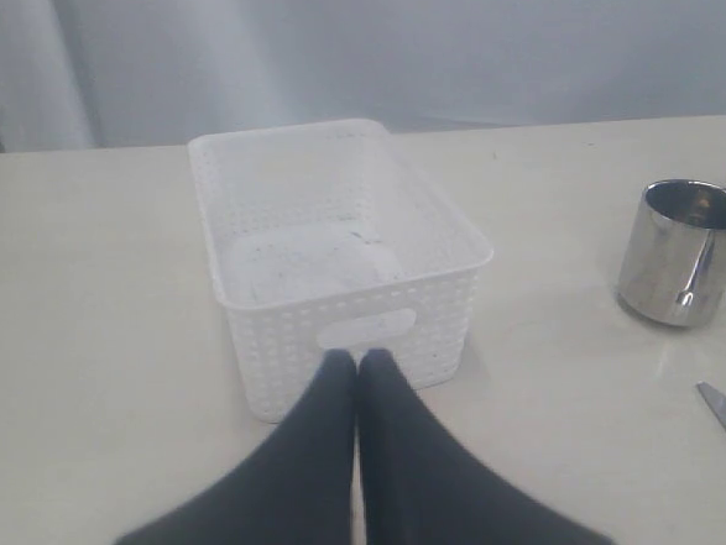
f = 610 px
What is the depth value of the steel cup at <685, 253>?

Looks like 372mm.

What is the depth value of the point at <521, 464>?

Looks like 326mm.

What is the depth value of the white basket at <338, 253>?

Looks like 482mm.

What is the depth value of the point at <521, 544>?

Looks like 56mm.

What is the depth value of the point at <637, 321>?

Looks like 419mm.

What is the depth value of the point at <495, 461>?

Looks like 327mm.

